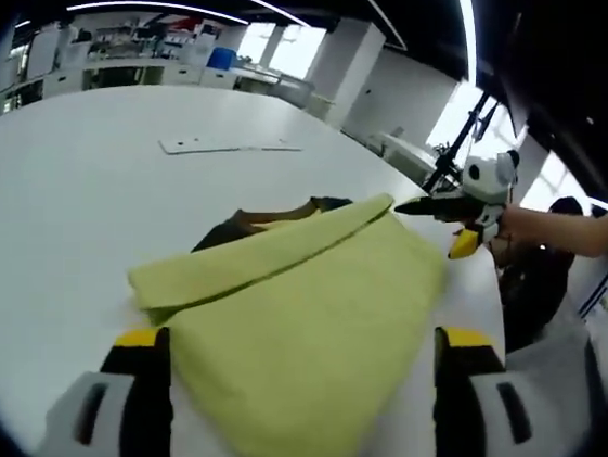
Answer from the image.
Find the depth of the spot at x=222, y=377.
around 10.7 centimeters
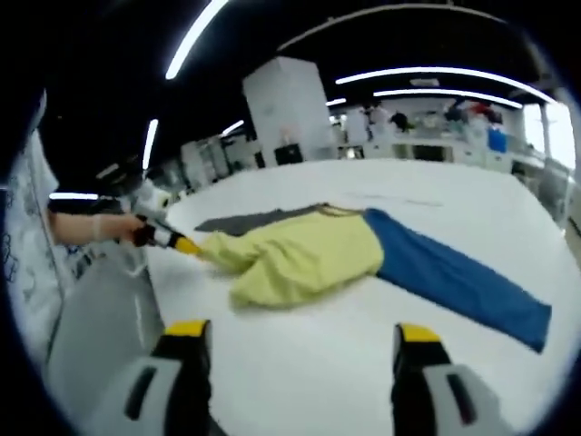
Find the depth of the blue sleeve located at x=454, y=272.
around 20.8 centimeters
